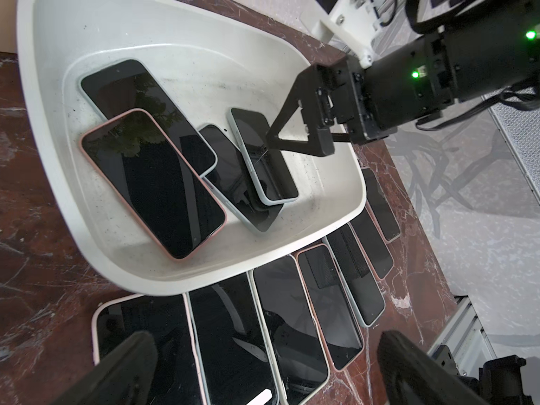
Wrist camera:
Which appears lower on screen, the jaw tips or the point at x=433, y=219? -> The jaw tips.
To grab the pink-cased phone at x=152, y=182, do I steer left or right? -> Left.
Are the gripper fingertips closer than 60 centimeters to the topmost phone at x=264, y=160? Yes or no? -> Yes.
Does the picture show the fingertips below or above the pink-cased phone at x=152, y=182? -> Below.
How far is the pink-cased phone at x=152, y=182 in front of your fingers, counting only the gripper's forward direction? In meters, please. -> Approximately 0.163 meters.
